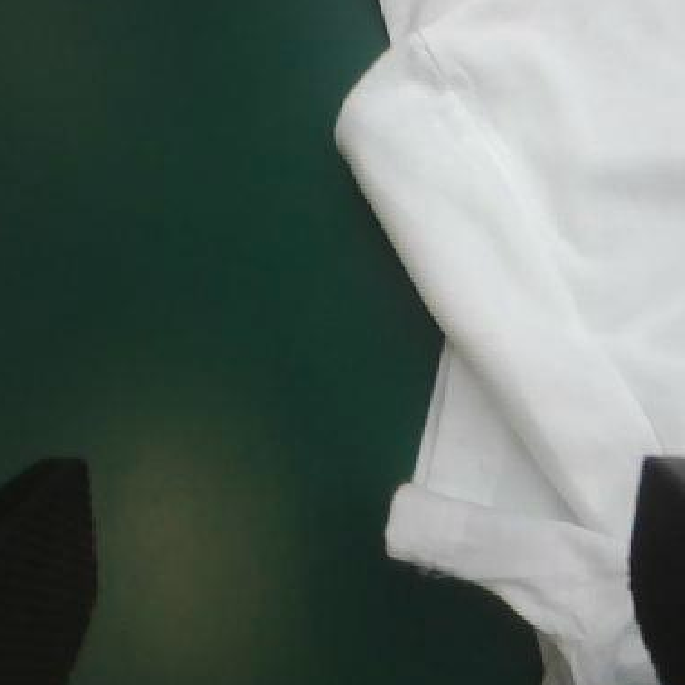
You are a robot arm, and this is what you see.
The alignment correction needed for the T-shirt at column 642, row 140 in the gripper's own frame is 96 mm right and 10 mm up.
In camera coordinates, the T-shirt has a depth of 305 mm.
